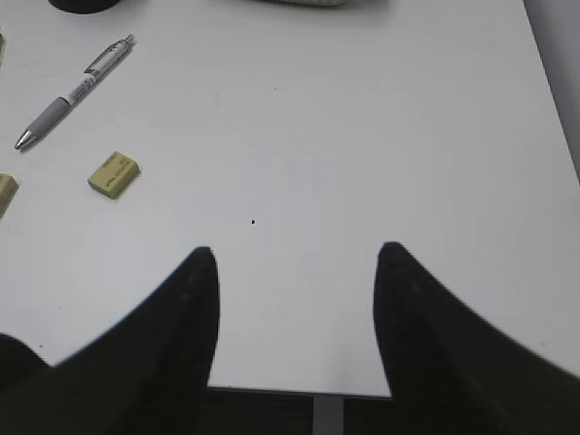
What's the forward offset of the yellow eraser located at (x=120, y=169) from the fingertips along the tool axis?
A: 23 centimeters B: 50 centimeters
A
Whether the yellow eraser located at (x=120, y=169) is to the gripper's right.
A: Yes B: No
B
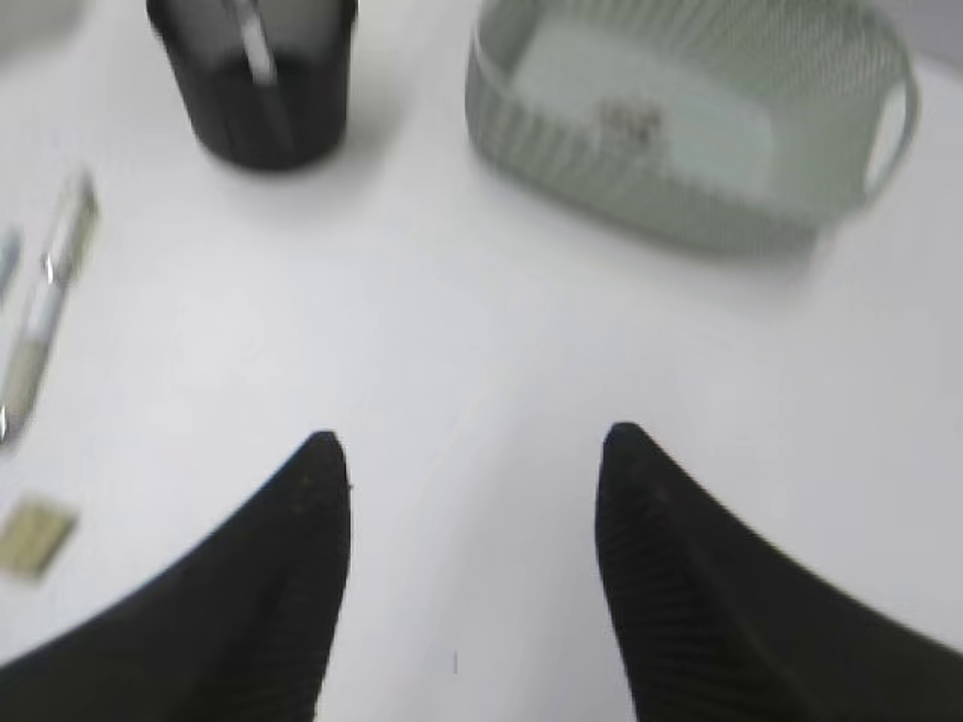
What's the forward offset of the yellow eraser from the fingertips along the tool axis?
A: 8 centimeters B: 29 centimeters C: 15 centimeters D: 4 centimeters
C
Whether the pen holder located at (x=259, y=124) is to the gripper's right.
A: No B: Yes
A
